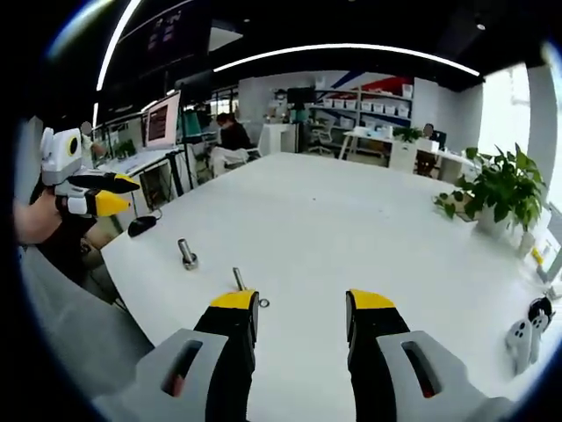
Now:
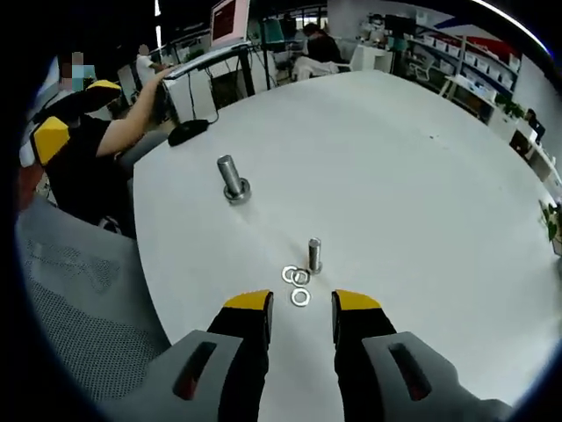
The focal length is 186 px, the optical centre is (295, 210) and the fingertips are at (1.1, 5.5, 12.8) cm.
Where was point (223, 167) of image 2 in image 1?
[181, 245]
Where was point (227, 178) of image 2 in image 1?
[184, 252]
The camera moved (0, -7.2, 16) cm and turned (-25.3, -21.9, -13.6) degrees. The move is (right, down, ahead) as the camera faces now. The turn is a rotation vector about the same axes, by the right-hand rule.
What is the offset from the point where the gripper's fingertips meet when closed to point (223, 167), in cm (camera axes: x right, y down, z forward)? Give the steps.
Same point in image 1: (181, 245)
Lens distortion: too large to triangulate
Depth by eye ~ 19.4 cm
Right of the camera ~ -8.1 cm
Down from the camera ~ -4.8 cm
From the fingertips = (right, down, depth) - fingertips = (-8.1, -4.8, 19.4) - (1.1, 5.5, 12.8) = (-9.2, -10.3, 6.6) cm
Between the fingers? no
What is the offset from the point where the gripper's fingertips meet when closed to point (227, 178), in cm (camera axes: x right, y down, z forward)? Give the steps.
Same point in image 1: (184, 252)
Lens distortion: too large to triangulate
Depth by eye ~ 20.8 cm
Right of the camera ~ -8.1 cm
Down from the camera ~ -3.8 cm
From the fingertips = (right, down, depth) - fingertips = (-8.1, -3.8, 20.8) - (1.1, 5.5, 12.8) = (-9.2, -9.3, 8.0) cm
Between the fingers? no
